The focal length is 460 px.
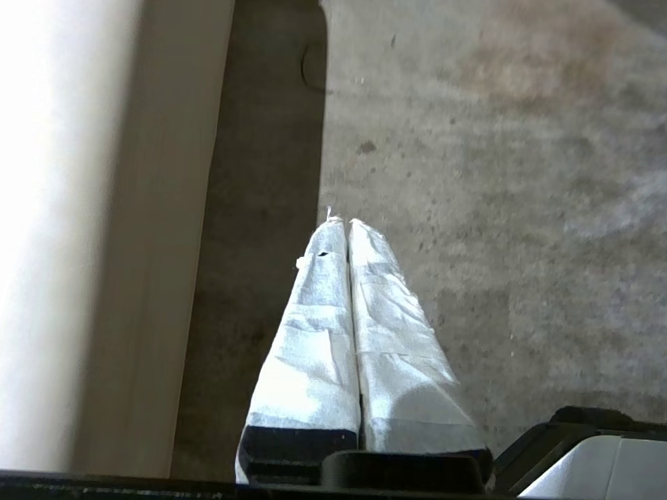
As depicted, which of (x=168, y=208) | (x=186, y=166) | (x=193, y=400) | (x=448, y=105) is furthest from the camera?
(x=448, y=105)

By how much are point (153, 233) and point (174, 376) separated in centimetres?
17.2

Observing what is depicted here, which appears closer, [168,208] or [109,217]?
[109,217]

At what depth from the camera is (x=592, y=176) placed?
2.336 ft

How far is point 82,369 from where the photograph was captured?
220mm

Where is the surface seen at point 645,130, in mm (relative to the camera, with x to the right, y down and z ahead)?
(479, -183, 734)

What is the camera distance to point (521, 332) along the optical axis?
653mm

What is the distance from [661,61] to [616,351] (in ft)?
1.554

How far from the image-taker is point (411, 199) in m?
0.693

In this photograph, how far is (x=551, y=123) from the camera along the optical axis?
0.730 meters

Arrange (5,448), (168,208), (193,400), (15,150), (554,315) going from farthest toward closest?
(554,315) > (193,400) > (168,208) > (15,150) > (5,448)

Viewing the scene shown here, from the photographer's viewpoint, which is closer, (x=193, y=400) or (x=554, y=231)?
(x=193, y=400)

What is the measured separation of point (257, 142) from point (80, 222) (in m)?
0.504

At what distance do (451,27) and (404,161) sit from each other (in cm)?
25.3

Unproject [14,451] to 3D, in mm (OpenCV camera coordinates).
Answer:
(-148, 93, 197)

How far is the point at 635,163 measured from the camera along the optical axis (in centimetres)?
72.0

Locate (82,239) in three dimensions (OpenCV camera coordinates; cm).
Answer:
(-13.0, -0.6, 22.6)

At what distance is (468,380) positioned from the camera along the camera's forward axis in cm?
63.4

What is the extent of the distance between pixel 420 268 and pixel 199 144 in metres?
0.364

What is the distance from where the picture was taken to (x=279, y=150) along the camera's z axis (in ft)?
2.310

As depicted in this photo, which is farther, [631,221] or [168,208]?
[631,221]

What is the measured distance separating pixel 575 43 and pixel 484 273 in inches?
16.47

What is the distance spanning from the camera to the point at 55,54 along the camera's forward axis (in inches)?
9.36
